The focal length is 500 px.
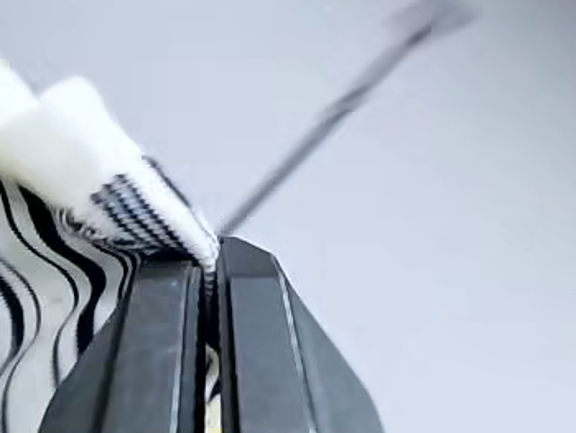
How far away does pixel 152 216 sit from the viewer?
0.08m

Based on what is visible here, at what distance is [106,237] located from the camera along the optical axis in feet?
0.27

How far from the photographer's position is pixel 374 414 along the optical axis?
6.3 centimetres

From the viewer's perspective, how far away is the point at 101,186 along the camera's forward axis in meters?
0.08

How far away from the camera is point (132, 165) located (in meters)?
0.08

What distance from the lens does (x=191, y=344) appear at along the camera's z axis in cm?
6.5

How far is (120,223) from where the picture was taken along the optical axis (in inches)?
3.13

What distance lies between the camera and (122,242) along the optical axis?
8.0 cm

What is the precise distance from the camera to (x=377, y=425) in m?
0.06
